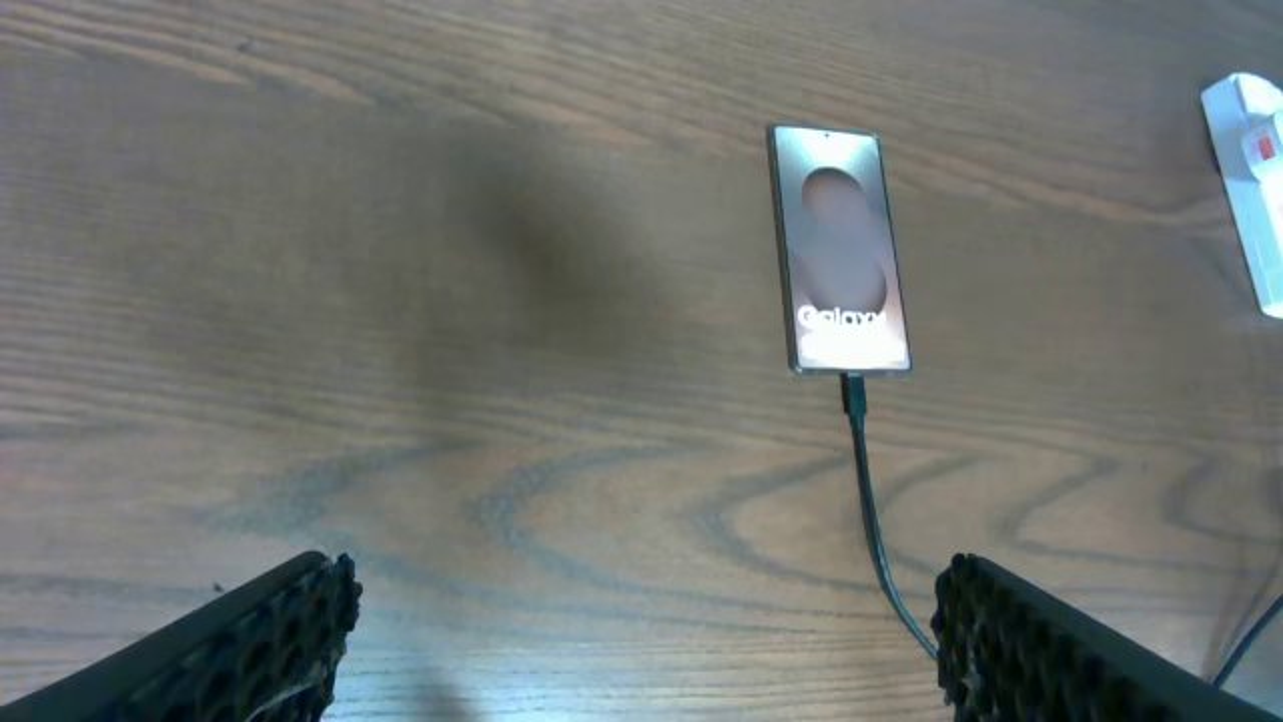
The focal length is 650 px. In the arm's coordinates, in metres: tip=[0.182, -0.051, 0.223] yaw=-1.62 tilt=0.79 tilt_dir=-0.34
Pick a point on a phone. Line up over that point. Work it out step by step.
Phone: at (838, 267)
Spot straight below the gripper: (509, 566)
Gap right in the picture ≈ 0.188 m
Gap up in the picture ≈ 0.178 m
Picture right, in the arm's axes = (cos(yaw), sin(yaw)) = (cos(-1.62), sin(-1.62)) = (-0.049, -0.999)
Picture up, in the arm's axes = (-sin(yaw), cos(yaw)) = (0.999, -0.049)
Move = gap right * picture right + gap up * picture up = 0.188 * (-0.049, -0.999) + 0.178 * (0.999, -0.049) = (0.169, -0.197) m
Target = tip + move = (0.182, -0.051) + (0.169, -0.197) = (0.351, -0.248) m
Distance to move = sqrt(0.169^2 + (-0.197)^2) = 0.260 m
Already lined up (within 0.02 m)? 0.260 >= 0.02, so no
